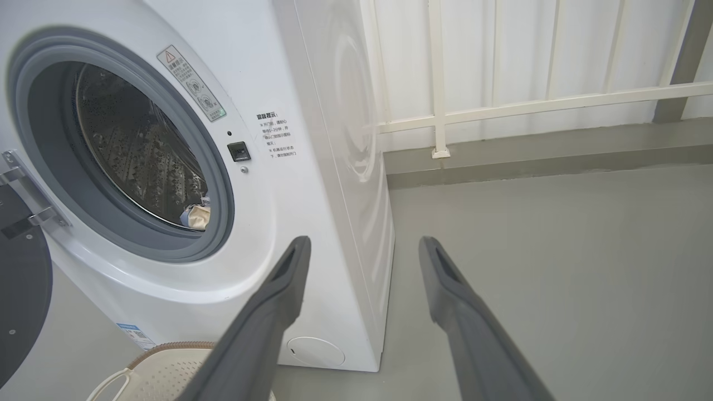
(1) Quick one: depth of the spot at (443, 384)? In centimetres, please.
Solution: 46.5 cm
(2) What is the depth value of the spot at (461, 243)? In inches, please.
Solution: 30.2 in
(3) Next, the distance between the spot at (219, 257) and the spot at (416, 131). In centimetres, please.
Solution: 90.3 cm
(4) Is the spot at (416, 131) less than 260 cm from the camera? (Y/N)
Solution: Y
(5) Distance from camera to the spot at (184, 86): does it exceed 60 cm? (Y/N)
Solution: N
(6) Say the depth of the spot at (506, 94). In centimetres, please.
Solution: 98.2 cm
